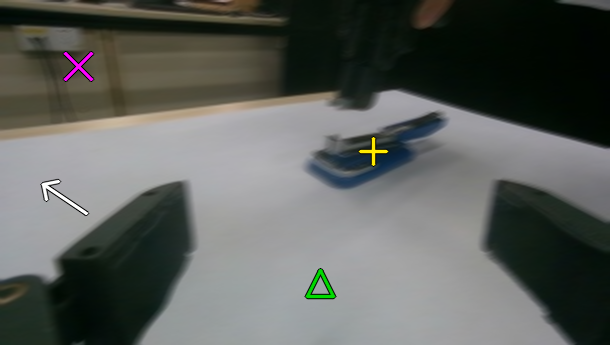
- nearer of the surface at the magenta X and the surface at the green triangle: surface at the green triangle
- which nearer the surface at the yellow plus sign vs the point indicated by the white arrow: point indicated by the white arrow
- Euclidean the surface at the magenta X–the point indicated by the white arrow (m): 1.25
